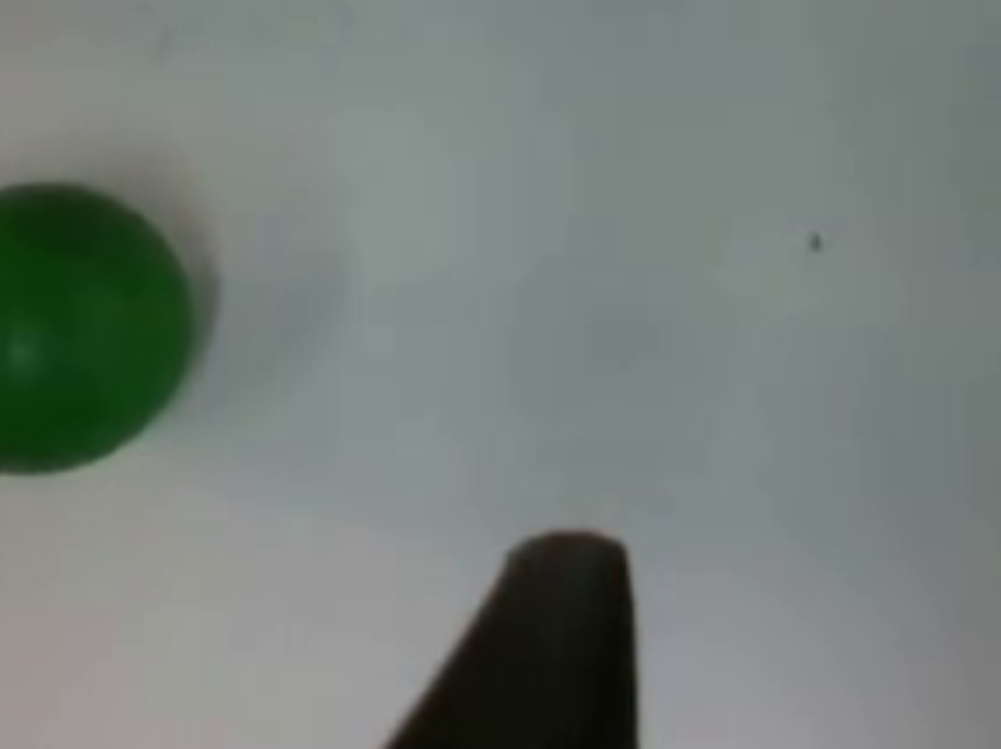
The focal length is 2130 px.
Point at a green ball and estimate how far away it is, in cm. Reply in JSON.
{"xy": [43, 334], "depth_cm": 31.4}
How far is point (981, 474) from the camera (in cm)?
34.2
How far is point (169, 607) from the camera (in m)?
0.342
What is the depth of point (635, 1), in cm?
36.1
